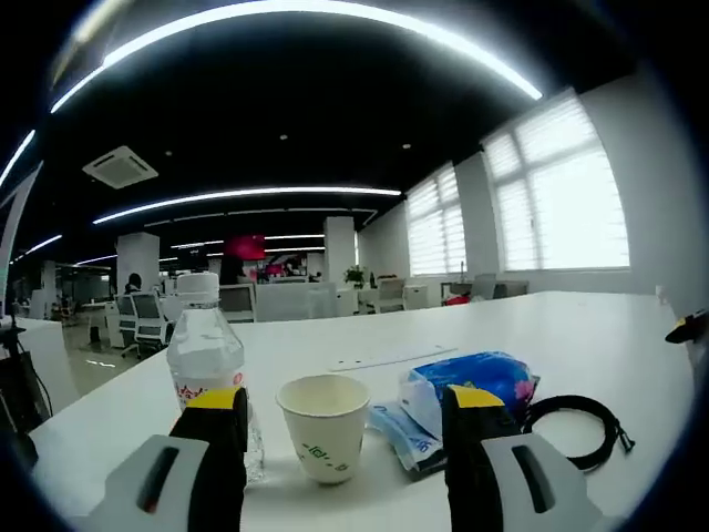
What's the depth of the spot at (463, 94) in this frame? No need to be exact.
The distance from the camera to the spot at (463, 94) comes out to 6 ft.
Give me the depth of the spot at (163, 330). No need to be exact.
The range from the camera to the spot at (163, 330) is 7 ft.
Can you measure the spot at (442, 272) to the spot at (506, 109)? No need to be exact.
Between the spot at (442, 272) and the spot at (506, 109), the distance is 9 ft.
